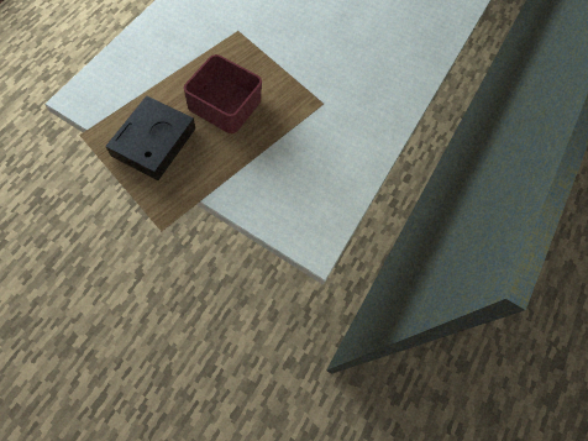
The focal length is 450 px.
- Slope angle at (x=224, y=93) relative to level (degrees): 0
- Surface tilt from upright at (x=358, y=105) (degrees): 90
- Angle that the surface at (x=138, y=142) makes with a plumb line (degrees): 90
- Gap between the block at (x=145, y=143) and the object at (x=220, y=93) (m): 0.027
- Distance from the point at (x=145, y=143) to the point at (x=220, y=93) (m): 0.201
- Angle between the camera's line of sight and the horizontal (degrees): 68
